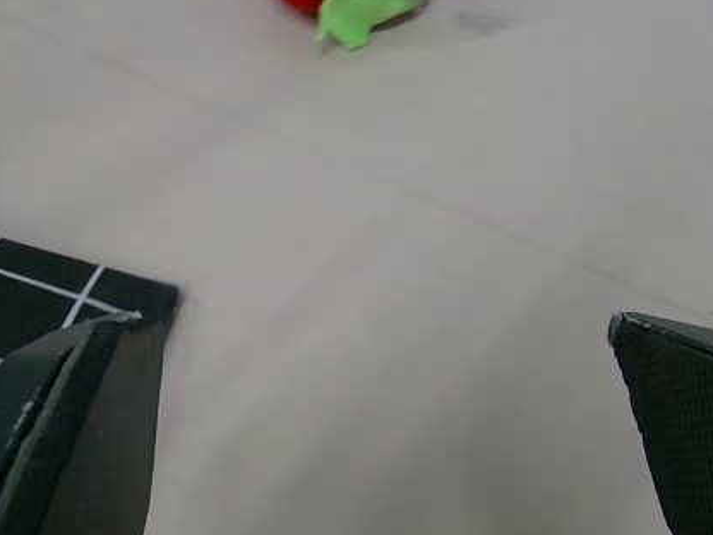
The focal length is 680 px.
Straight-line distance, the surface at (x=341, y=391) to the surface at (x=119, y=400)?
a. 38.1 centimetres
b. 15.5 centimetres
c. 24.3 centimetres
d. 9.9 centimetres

b

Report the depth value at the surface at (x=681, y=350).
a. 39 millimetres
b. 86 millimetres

b

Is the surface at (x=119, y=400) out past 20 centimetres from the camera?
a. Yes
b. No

b

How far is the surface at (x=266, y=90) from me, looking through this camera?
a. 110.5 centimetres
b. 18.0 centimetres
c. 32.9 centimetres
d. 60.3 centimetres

c

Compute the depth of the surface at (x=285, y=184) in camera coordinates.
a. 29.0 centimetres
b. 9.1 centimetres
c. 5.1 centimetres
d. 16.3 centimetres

a

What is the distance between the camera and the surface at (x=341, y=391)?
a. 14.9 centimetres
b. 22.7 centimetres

b

